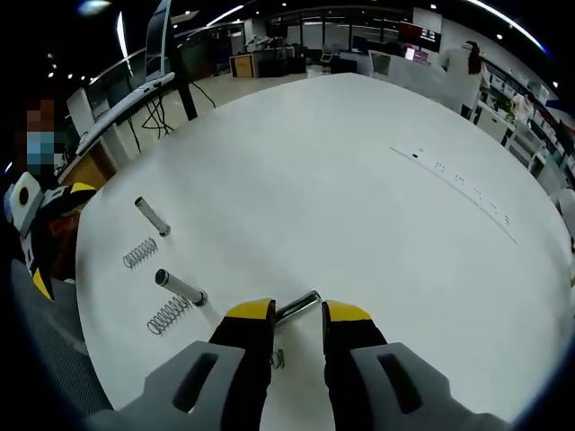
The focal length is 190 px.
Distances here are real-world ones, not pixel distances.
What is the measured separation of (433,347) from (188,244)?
263mm

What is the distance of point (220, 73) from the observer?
13.293 feet

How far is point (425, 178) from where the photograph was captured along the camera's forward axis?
0.228 metres

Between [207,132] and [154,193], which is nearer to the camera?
[154,193]

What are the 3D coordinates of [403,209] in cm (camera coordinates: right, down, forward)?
(12.6, -1.2, 19.5)

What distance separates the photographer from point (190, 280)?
15.7 cm

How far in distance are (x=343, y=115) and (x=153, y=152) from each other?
16.99 inches

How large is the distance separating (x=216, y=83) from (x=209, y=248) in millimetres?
5579

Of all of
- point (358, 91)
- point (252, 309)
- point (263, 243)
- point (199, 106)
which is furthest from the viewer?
point (199, 106)

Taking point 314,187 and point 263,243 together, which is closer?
point 263,243

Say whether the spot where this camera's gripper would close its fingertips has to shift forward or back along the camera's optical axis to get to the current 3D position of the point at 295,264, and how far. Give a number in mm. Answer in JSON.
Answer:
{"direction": "forward", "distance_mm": 40}

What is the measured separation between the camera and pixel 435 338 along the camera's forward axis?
109mm

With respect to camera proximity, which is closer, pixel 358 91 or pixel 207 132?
pixel 207 132

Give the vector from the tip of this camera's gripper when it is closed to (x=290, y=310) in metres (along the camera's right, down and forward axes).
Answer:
(-0.007, 0.008, 0.009)

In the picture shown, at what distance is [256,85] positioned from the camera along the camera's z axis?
126.94 inches

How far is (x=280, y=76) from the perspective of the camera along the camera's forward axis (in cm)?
373.0

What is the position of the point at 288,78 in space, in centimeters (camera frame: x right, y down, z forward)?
(-14.3, -326.4, 352.1)

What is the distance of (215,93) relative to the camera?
3189 millimetres

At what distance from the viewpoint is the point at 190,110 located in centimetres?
47.9

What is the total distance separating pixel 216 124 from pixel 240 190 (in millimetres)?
247

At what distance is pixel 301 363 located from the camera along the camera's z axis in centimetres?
11.4

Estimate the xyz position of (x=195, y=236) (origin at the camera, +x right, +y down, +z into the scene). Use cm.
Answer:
(-10.8, 1.8, 18.7)

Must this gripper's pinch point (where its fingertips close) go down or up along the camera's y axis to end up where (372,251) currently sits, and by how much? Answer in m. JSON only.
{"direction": "up", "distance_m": 0.031}

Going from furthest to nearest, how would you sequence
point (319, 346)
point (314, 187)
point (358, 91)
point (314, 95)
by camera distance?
point (358, 91), point (314, 95), point (314, 187), point (319, 346)

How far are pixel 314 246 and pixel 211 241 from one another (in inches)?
4.12

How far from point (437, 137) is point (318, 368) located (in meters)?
0.473

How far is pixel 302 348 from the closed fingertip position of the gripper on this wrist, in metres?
0.037
